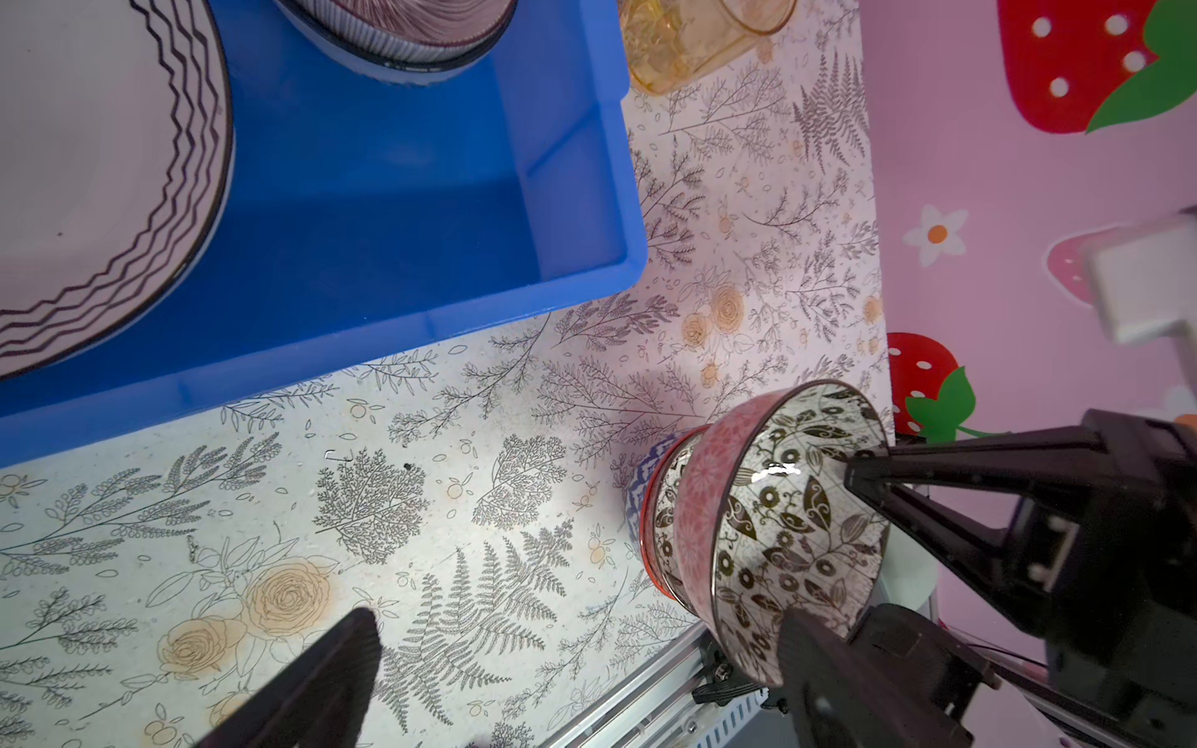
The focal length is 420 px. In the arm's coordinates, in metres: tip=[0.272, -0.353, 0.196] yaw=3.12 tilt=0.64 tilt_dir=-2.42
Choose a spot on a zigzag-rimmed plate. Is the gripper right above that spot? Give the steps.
Zigzag-rimmed plate: pixel (114, 79)
Spot straight below the gripper: (430, 466)
Error right in the image ≈ -0.120 m
Error up in the image ≈ 0.162 m
Image right, in the arm's axes = (cos(yaw), sin(yaw)) = (cos(3.12), sin(3.12)) = (-1.000, 0.022)
Image up, in the arm's axes = (-sin(yaw), cos(yaw)) = (-0.022, -1.000)
Move = error right * image right + error up * image up = -0.120 * (-1.000, 0.022) + 0.162 * (-0.022, -1.000) = (0.116, -0.165) m
Target = tip + move = (0.272, -0.353) + (0.116, -0.165) = (0.388, -0.518) m
Distance to move = sqrt(0.116^2 + (-0.165)^2) = 0.202 m
Lined up (within 0.02 m)? 0.202 >= 0.02, so no
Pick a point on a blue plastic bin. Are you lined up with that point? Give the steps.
Blue plastic bin: pixel (430, 214)
Spot straight below the gripper: (430, 466)
Error right in the image ≈ 0.000 m
Error up in the image ≈ 0.139 m
Image right, in the arm's axes = (cos(yaw), sin(yaw)) = (cos(3.12), sin(3.12)) = (-1.000, 0.022)
Image up, in the arm's axes = (-sin(yaw), cos(yaw)) = (-0.022, -1.000)
Move = error right * image right + error up * image up = 0.000 * (-1.000, 0.022) + 0.139 * (-0.022, -1.000) = (-0.003, -0.139) m
Target = tip + move = (0.272, -0.353) + (-0.003, -0.139) = (0.269, -0.492) m
Distance to move = sqrt((-0.003)^2 + (-0.139)^2) = 0.139 m
Lined up (within 0.02 m)? 0.139 >= 0.02, so no
